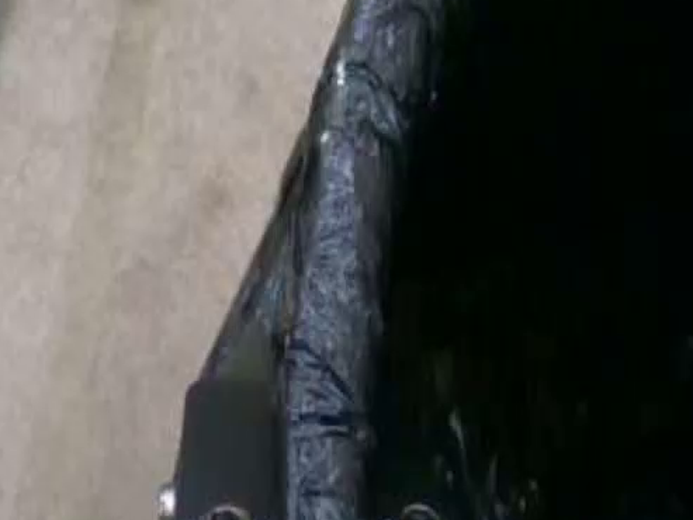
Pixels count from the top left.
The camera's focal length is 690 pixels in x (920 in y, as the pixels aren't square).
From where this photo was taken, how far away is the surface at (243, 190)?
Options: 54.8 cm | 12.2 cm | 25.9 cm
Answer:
54.8 cm
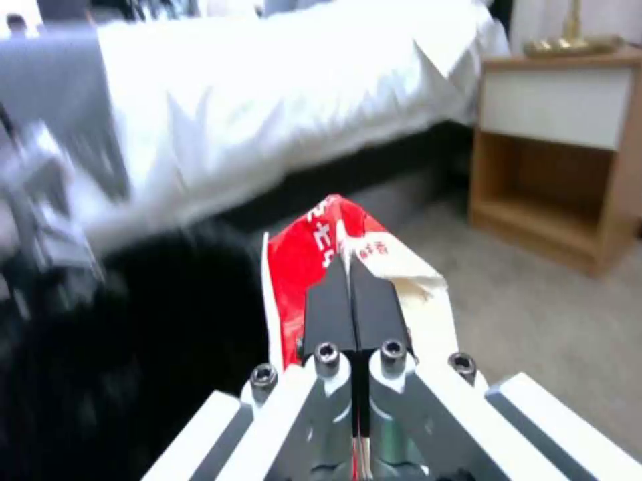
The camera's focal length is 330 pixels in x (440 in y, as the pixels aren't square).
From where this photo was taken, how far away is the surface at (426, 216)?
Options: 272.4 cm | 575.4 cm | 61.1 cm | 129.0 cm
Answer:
129.0 cm
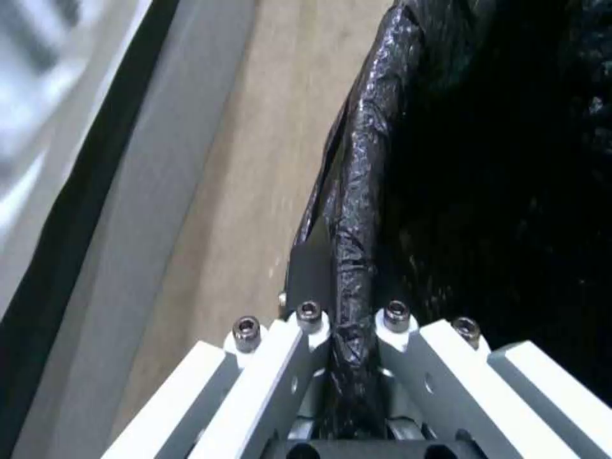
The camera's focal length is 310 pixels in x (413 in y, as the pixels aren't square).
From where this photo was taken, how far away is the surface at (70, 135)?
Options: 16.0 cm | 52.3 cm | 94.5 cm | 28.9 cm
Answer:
28.9 cm
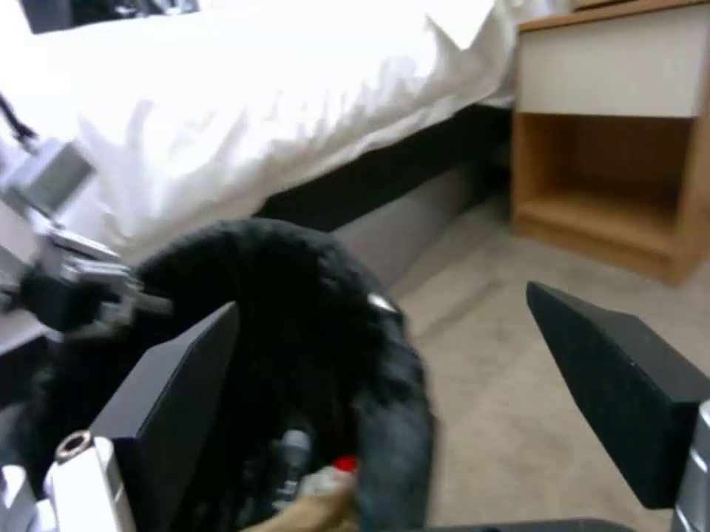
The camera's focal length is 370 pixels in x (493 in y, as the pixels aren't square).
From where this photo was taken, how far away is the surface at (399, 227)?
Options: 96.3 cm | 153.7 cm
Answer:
96.3 cm
